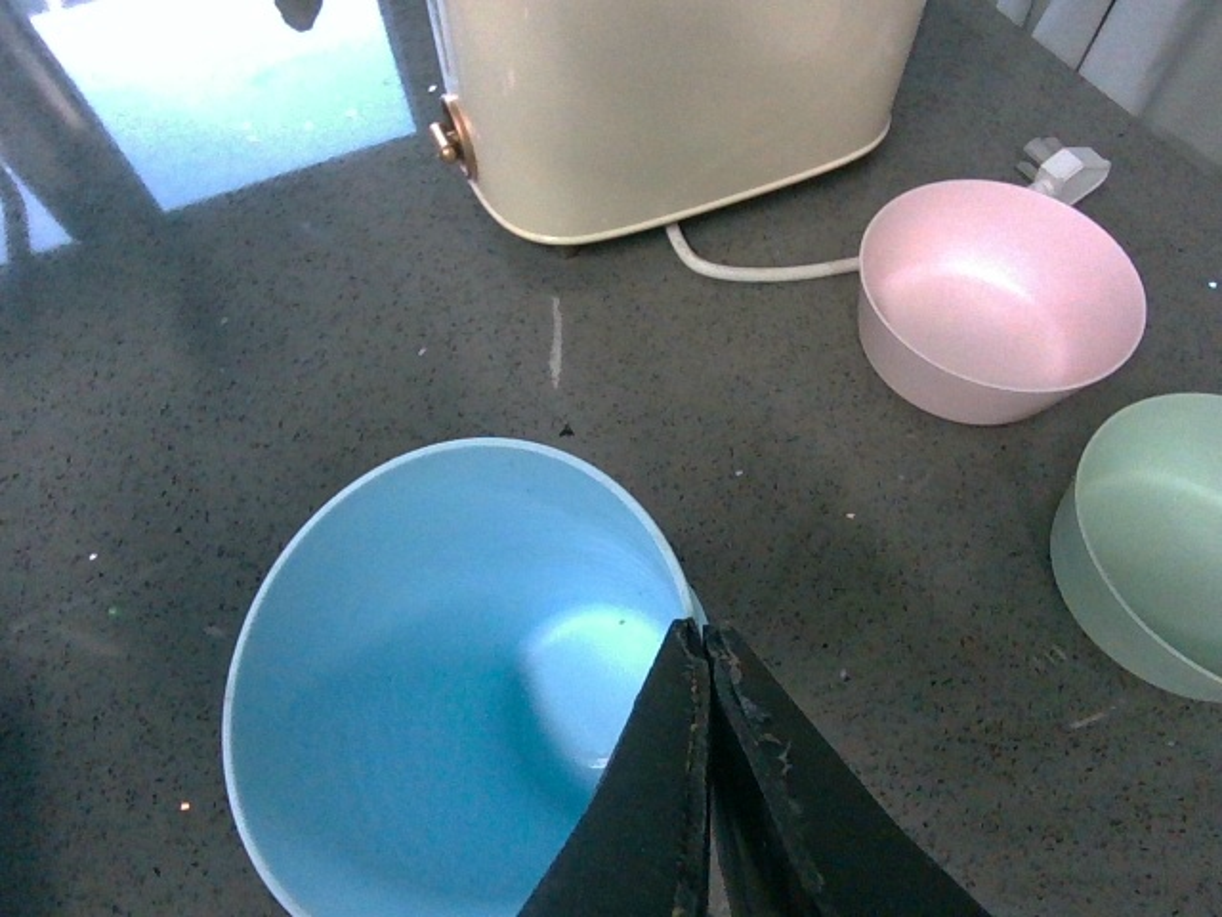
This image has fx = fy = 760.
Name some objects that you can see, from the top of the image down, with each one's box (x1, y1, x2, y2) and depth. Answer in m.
1. white power plug: [1018, 138, 1111, 206]; 0.381 m
2. pink cup: [859, 180, 1146, 424]; 0.366 m
3. green cup: [1050, 394, 1222, 701]; 0.309 m

